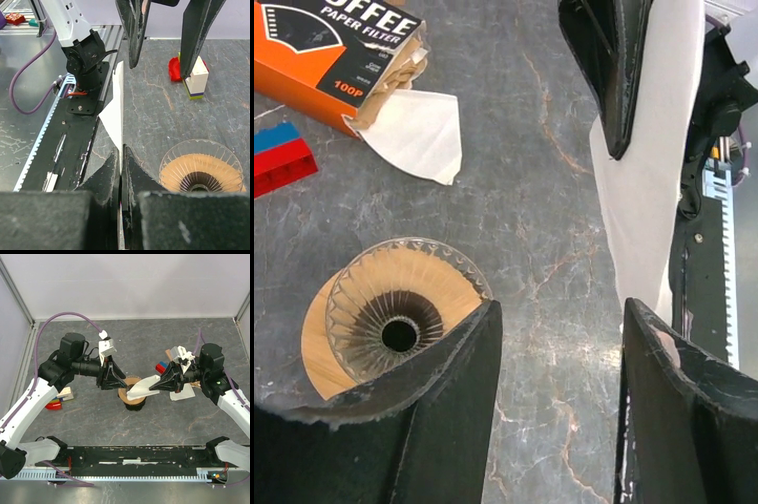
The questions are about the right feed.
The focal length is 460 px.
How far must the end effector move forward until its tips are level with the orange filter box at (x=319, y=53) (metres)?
Something like 0.33 m.
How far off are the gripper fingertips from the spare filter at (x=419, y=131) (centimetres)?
My estimate: 38 cm.
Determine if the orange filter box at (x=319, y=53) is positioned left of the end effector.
Yes.
